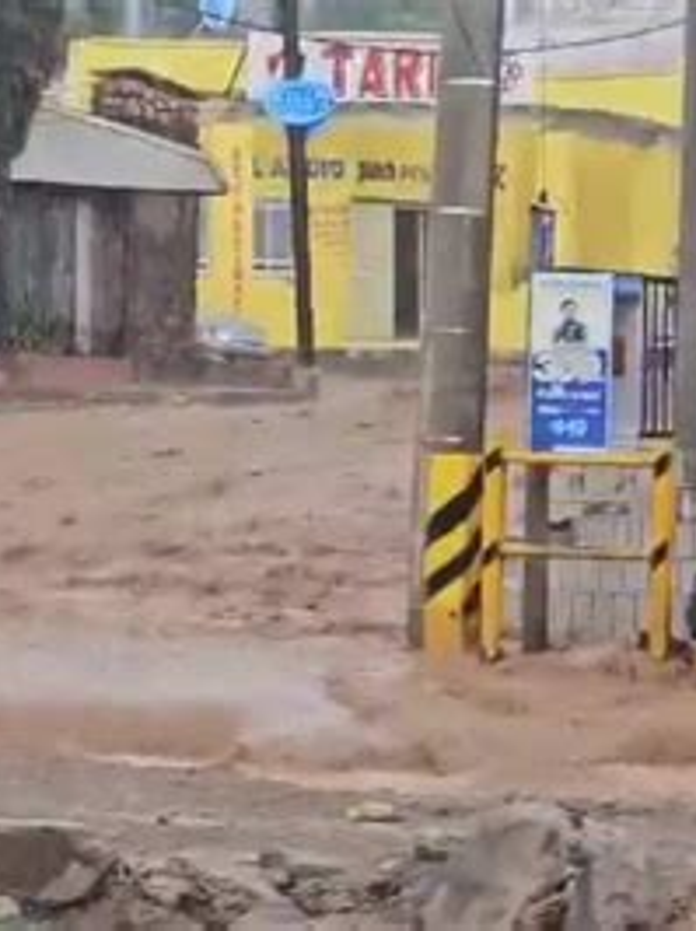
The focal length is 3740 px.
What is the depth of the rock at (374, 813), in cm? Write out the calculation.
Edges: (345, 814), (404, 816)
True size ≈ 23.0 cm
Apparent size = √((404 − 345)² + (816 − 814)²) = 59 px
Distance from the camera = focal length × true size ÷ apparent size = 3740 × 23.0 ÷ 59 = 1458.0 cm
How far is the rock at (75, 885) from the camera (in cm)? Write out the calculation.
Edges: (30, 903), (110, 866)
True size ≈ 30.0 cm
Apparent size = √((110 − 30)² + (903 − 866)²) = 88 px
Distance from the camera = focal length × true size ÷ apparent size = 3740 × 30.0 ÷ 88 = 1275.0 cm
